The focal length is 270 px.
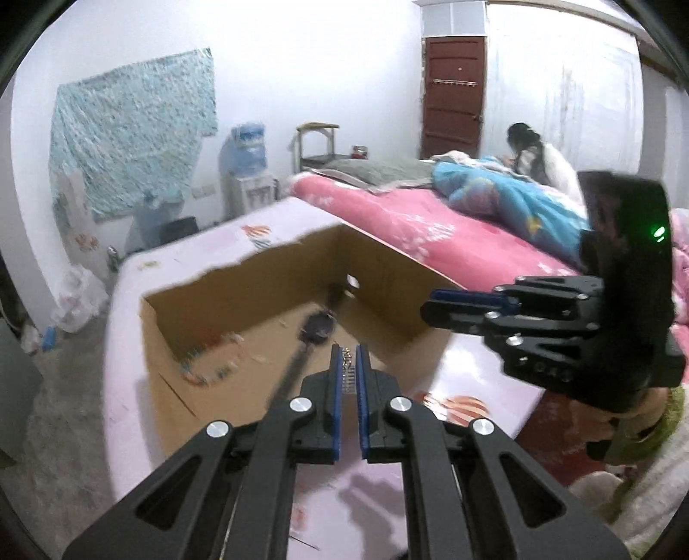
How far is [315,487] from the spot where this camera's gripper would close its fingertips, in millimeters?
166

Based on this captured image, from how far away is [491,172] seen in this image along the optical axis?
617 mm

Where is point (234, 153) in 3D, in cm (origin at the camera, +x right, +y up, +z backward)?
(-77.9, 98.1, -159.2)

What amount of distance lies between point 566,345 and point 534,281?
85 millimetres

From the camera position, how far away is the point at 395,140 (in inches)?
99.66

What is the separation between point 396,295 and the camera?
0.34m

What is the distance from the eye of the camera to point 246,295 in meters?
0.34

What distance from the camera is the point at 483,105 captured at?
1893 millimetres

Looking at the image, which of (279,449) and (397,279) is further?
(397,279)

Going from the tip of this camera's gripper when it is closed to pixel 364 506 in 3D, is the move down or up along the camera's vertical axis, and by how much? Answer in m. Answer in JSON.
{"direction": "down", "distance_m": 0.162}

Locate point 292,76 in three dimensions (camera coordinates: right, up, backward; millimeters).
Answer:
(-411, 1709, -1573)

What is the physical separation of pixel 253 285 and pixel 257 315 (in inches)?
1.93

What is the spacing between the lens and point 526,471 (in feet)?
0.14

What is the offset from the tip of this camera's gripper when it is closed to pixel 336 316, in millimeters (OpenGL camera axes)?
(-11, -3, -254)

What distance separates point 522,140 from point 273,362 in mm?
1627

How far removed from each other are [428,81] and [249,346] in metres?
3.27

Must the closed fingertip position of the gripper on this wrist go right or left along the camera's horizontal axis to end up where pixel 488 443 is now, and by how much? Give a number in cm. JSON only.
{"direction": "right", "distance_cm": 3.8}

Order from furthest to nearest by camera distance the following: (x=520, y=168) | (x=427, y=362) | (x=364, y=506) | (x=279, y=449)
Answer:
(x=520, y=168)
(x=427, y=362)
(x=364, y=506)
(x=279, y=449)

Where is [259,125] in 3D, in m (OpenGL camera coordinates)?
(-0.581, 1.140, -1.502)

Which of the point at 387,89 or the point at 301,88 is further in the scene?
the point at 387,89

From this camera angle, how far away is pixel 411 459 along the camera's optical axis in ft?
0.18

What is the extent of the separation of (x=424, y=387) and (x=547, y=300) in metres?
0.19

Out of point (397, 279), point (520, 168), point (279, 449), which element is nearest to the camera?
point (279, 449)

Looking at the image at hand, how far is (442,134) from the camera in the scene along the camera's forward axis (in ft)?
8.04

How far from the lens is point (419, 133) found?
105.48 inches

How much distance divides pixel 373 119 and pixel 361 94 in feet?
0.97

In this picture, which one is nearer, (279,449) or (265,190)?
(279,449)
